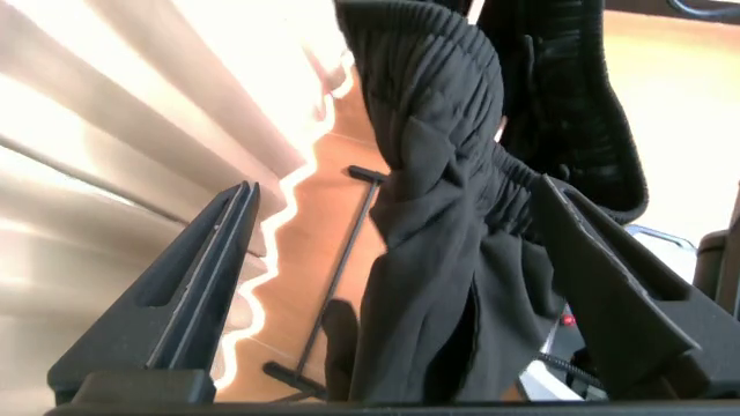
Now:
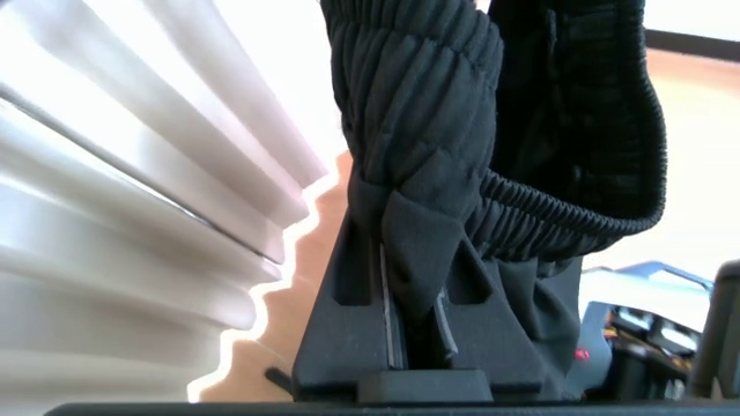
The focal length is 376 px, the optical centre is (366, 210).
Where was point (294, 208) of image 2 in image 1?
[271, 200]
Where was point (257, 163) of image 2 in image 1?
[229, 159]
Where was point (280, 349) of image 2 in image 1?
[274, 342]
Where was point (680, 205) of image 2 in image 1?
[650, 164]
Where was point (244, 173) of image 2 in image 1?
[217, 171]
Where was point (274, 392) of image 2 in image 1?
[273, 386]
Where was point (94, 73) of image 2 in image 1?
[38, 82]
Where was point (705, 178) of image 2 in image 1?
[672, 136]
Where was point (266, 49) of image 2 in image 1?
[226, 37]
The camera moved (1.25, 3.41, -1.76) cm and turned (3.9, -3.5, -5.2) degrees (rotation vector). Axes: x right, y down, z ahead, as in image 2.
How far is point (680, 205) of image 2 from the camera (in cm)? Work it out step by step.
Match in image 1: (650, 164)
Lens distortion: small
With the camera's turn undone = (650, 164) rotated by (-3.9, 3.5, 5.2) degrees = (689, 216)
Disparity in y = 216 − 205 = 11 px
Pixels from centre = 216 − 210 = 6 px
Depth = (focal length × move down − pixels from centre × move ahead) ÷ disparity = (376 × 3.41 − 6 × (-1.76)) ÷ 11 = (1282.16 − (-10.56)) ÷ 11 = 1292.72 ÷ 11 = 117.5 cm
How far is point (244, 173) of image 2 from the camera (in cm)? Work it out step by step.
Match in image 1: (217, 171)
Lens distortion: small
With the camera's turn undone = (217, 171) rotated by (-3.9, 3.5, 5.2) degrees = (247, 185)
Disparity in y = 185 − 173 = 12 px
Pixels from centre = 185 − 210 = -25 px
Depth = (focal length × move down − pixels from centre × move ahead) ÷ disparity = (376 × 3.41 − (-25) × (-1.76)) ÷ 12 = (1282.16 − 44) ÷ 12 = 1238.16 ÷ 12 = 103.2 cm
